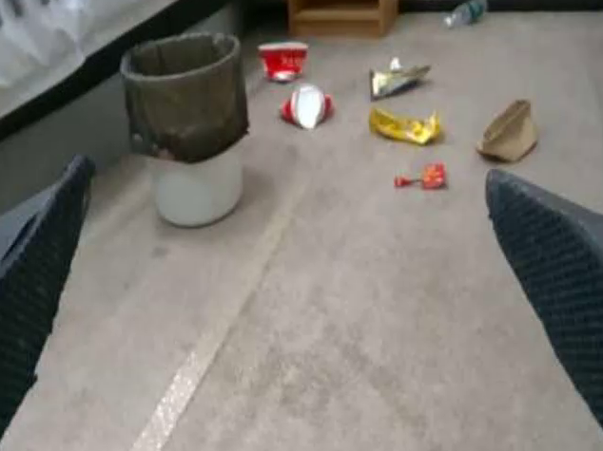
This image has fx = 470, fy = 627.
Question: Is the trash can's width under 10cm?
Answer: No

